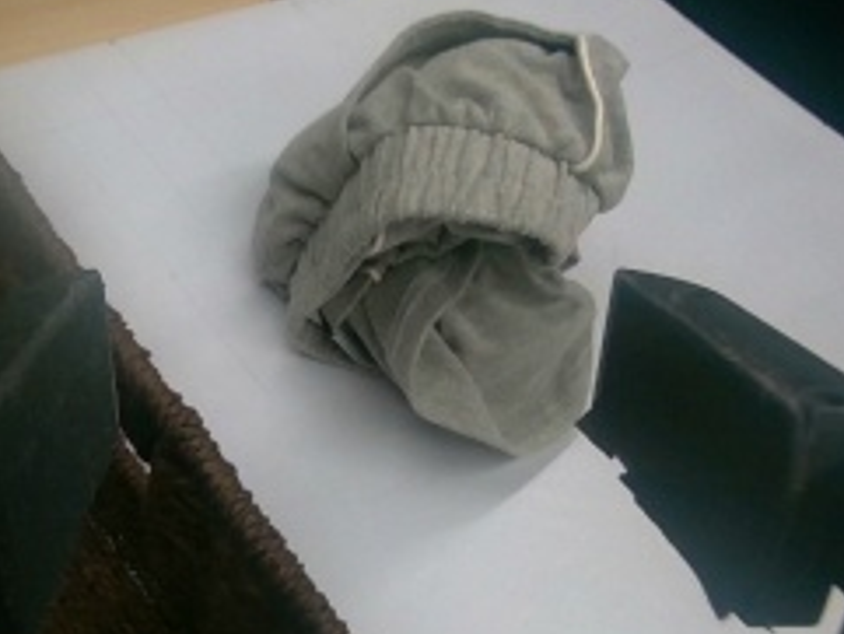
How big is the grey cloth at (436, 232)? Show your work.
True size ~ 14.8 cm
Endpoints: (405, 389), (480, 14)
Apparent size = sqrt((480 - 405)**2 + (389 - 14)**2) = 382 px
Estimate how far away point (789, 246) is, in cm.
43.5
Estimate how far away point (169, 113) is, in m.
0.382
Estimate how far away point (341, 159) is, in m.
0.282
